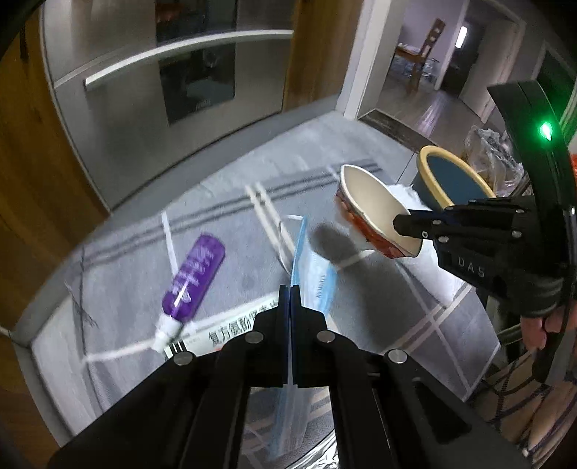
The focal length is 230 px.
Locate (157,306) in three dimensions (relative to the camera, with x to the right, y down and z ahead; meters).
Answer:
(-0.136, 0.074, 0.198)

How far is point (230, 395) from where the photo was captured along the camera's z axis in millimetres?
50

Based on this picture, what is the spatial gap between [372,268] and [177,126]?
0.477 metres

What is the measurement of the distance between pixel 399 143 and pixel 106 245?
3.622 feet

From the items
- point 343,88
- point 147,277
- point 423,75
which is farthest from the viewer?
point 423,75

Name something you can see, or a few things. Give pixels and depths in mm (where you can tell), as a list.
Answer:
- blue face mask (312, 269)
- printed box (231, 330): 184 mm
- purple bottle (193, 279): 194 mm

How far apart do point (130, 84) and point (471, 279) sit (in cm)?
50.8

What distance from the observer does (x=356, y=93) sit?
0.861 meters

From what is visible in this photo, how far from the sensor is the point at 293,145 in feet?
2.497

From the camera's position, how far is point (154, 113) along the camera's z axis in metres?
0.351

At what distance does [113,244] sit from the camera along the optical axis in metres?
0.225

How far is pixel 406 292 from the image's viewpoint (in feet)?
0.795

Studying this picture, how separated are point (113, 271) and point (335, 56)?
96.2 centimetres

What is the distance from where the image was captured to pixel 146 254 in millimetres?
227

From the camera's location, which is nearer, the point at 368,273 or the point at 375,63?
the point at 368,273

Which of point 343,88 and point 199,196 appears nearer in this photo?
point 199,196

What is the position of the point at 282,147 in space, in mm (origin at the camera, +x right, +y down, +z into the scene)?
(-22, -302, 745)

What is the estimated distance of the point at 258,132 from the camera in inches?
26.73
